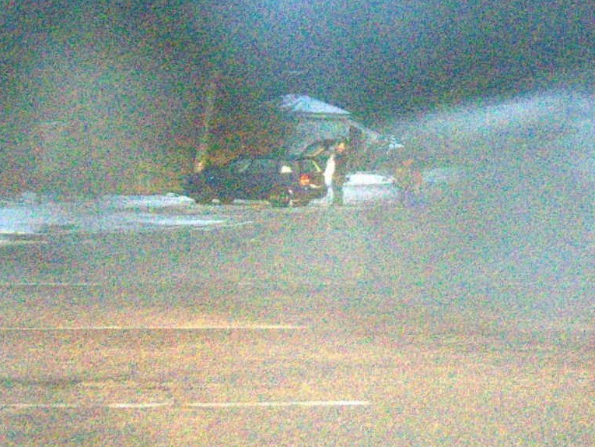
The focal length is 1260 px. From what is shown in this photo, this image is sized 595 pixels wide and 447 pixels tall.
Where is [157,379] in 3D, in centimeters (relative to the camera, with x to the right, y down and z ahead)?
(-93, 99, 856)

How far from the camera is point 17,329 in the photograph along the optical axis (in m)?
11.0

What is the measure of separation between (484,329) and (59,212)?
22.8m

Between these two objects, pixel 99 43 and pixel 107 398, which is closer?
pixel 107 398

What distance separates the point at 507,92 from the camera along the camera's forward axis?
68.5 metres

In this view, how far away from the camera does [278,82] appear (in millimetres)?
42208

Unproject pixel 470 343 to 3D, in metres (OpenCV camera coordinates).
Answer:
(1.41, 0.92, 10.21)

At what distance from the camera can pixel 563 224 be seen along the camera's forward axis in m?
29.9

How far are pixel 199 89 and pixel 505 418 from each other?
3622cm

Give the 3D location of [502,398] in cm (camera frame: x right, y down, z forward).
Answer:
(130, 106, 797)

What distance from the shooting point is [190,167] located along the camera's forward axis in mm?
42278

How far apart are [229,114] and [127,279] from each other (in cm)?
2777

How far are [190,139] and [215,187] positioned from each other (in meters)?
5.30

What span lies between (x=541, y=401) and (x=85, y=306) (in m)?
5.53

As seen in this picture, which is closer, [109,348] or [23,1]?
[109,348]

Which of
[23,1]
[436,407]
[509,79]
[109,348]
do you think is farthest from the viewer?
[509,79]

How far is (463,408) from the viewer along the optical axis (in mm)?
7659

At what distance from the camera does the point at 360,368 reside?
900cm

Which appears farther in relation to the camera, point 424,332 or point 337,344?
point 424,332

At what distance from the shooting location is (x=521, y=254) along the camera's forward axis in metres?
19.9

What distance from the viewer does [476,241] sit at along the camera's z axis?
2282 centimetres

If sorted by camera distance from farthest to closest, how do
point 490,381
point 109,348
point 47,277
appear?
point 47,277, point 109,348, point 490,381

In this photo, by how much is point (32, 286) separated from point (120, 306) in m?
2.24
